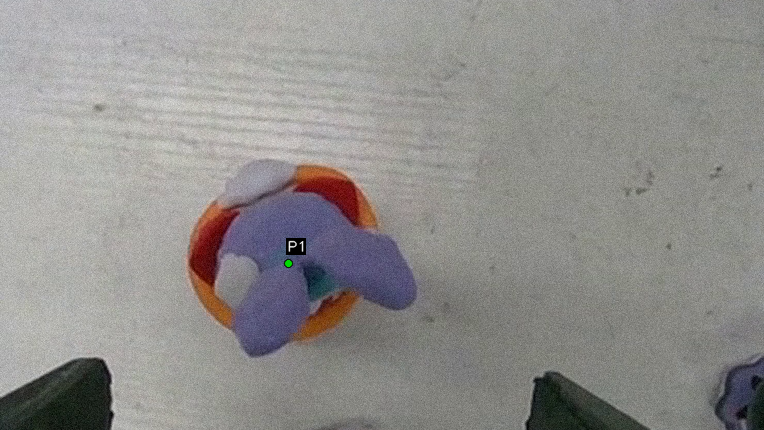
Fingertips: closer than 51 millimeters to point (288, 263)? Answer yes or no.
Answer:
yes
